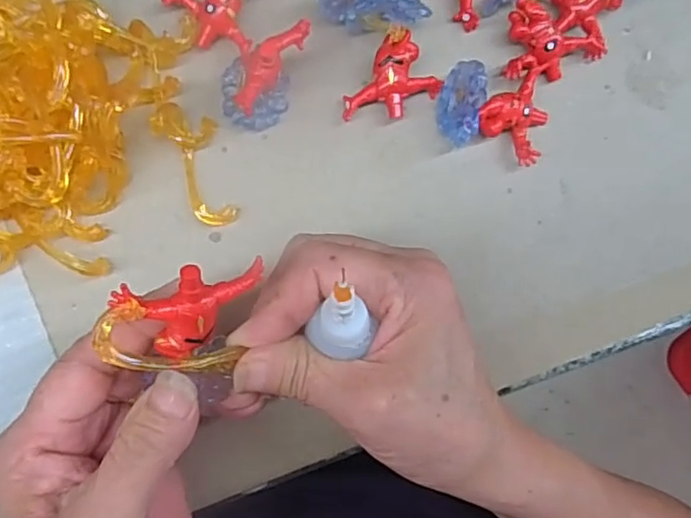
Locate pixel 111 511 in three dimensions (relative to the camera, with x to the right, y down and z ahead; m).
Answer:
(-0.072, 0.078, 0.187)

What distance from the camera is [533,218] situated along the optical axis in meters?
0.30

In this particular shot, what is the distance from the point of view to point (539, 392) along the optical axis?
103.4cm

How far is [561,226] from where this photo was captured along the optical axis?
304 mm

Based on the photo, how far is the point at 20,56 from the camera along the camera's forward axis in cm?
25.1

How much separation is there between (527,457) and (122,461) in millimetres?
146

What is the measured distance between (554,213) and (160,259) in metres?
0.19

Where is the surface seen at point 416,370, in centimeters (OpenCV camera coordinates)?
(2.4, 3.8, 20.6)

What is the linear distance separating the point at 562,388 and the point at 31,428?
97.2 centimetres

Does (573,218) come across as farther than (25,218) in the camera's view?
Yes

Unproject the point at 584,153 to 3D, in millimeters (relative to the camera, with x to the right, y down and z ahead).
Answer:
(121, -54, 308)

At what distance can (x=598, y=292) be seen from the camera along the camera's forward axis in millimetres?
307

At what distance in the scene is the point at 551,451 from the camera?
0.24m

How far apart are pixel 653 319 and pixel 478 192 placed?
0.379 ft

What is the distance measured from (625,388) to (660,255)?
841 millimetres

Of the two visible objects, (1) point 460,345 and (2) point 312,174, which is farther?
(2) point 312,174

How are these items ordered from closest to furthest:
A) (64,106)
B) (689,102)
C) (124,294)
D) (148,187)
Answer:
(124,294)
(64,106)
(148,187)
(689,102)

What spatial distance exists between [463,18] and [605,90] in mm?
83

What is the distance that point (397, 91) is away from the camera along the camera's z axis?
0.29 meters

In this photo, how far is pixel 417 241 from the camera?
295 mm

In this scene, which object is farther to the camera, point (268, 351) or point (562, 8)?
point (562, 8)

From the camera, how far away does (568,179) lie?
306 mm

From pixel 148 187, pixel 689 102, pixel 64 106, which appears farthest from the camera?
pixel 689 102
